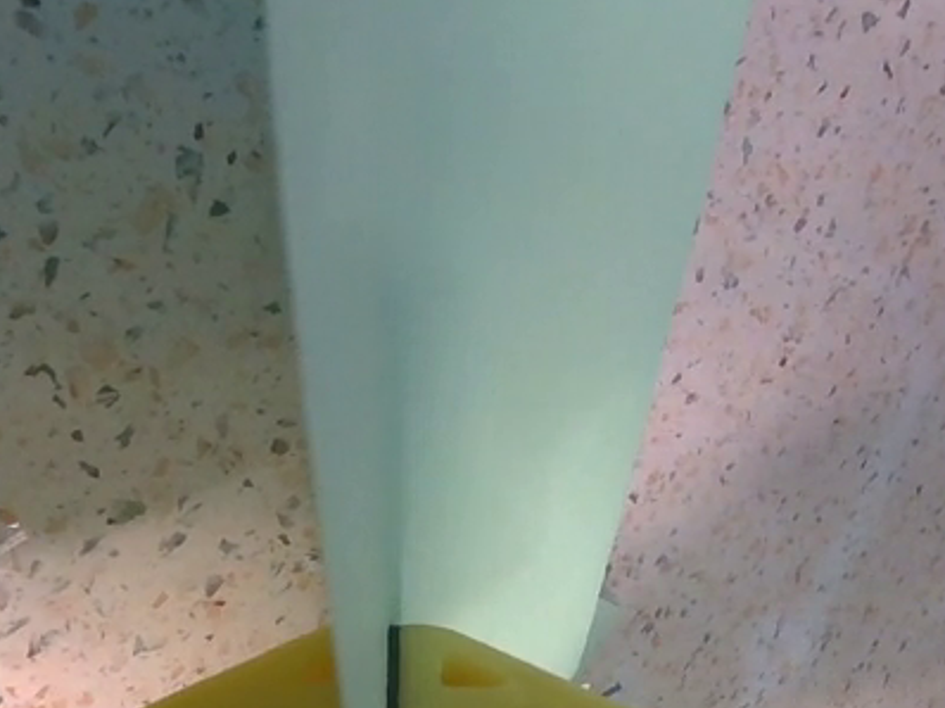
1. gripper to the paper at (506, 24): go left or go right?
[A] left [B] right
[B]
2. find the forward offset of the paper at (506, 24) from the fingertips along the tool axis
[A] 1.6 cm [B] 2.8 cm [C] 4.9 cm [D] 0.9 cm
[C]
